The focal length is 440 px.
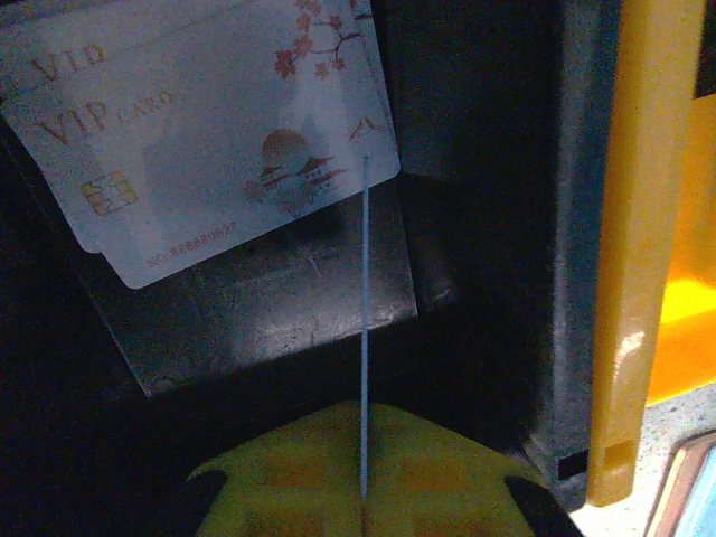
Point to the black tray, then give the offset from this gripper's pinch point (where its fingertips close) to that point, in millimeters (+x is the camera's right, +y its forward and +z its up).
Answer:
(280,302), offset (-27, 50, 23)

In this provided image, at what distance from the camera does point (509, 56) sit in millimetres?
69

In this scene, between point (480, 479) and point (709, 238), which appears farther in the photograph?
point (709, 238)

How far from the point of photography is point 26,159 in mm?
110

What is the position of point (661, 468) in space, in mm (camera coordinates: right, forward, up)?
(177, 251, -117)

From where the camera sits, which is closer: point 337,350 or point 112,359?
point 112,359

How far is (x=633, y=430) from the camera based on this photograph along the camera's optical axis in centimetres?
8.8

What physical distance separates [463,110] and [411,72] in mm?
28

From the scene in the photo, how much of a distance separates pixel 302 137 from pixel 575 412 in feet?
0.31

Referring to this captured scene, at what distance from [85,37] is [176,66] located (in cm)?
2.0

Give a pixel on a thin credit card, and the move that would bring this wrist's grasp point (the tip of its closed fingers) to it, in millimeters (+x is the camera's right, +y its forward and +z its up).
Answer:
[302,168], offset (-17, 34, 63)

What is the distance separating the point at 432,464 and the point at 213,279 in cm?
9.3

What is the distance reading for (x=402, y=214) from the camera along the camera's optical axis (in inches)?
5.59

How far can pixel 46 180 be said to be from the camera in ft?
0.36

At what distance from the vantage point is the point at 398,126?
12.6cm

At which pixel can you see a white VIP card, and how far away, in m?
(213, 134), 0.116 m

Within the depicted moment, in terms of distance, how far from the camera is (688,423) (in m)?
0.24

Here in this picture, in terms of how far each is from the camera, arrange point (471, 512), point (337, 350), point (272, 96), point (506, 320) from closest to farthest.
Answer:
point (471, 512) → point (506, 320) → point (272, 96) → point (337, 350)

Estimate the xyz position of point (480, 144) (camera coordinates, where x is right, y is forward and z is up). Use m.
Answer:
(0.024, 0.084, 0.024)

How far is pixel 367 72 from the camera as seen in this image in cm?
12.1
